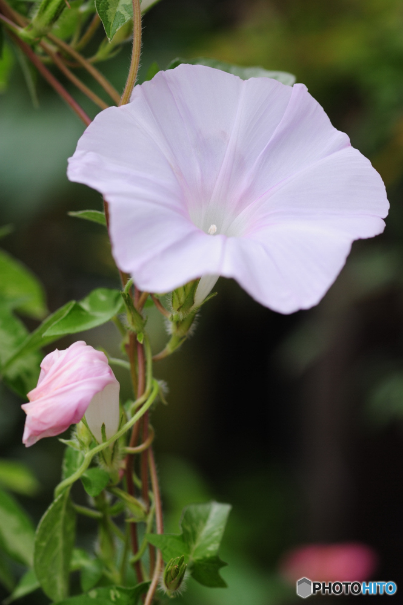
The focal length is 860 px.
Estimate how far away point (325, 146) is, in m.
0.19
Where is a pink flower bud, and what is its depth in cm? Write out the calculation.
Location: (72, 394)
Edges: (22, 437), (108, 365)
Size in the image = sqrt((108 - 22)^2 + (437 - 365)^2) = 112 px
Physical size: about 2.3 cm
Distance = focal length * physical size / size in the image = 860 * 2.3 / 112 = 17.7 cm
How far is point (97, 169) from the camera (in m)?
0.17
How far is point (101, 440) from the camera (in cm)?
19.4
